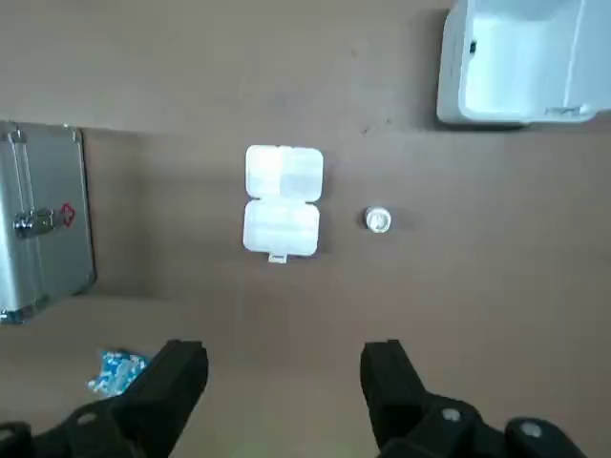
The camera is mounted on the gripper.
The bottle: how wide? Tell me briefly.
Around 3.8 cm, I'd say.
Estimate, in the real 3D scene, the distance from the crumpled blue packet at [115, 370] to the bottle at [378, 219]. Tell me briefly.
Estimated: 49.8 cm.
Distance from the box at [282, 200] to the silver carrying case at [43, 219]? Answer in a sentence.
It comes to 31.2 cm.
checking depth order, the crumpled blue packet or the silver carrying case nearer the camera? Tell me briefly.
The silver carrying case, by the look of it.
